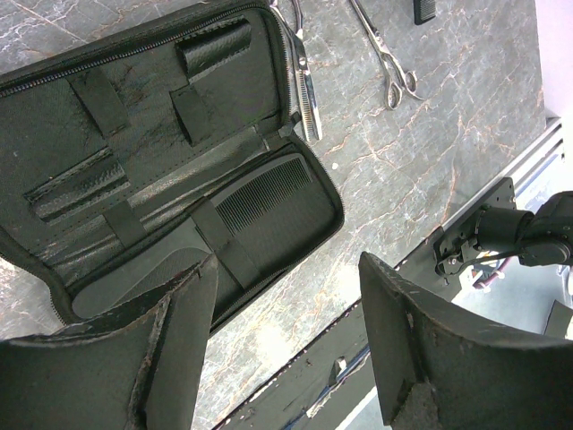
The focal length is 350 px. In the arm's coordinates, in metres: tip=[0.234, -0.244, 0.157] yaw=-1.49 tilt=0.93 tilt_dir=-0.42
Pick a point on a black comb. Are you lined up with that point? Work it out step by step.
Black comb: pixel (424, 17)
Spot straight below the gripper: (191, 225)
Gap right in the image ~ 0.269 m
Gap up in the image ~ 0.217 m
Image right, in the arm's axes = (cos(yaw), sin(yaw)) = (cos(-1.49), sin(-1.49)) = (0.081, -0.997)
Image up, in the arm's axes = (-sin(yaw), cos(yaw)) = (0.997, 0.081)
Move = gap right * image right + gap up * image up = 0.269 * (0.081, -0.997) + 0.217 * (0.997, 0.081) = (0.238, -0.251) m
Goal = tip + move = (0.234, -0.244) + (0.238, -0.251) = (0.472, -0.495) m
Distance to move = sqrt(0.238**2 + (-0.251)**2) = 0.346 m
Lined up (within 0.02 m)? 0.346 >= 0.02, so no
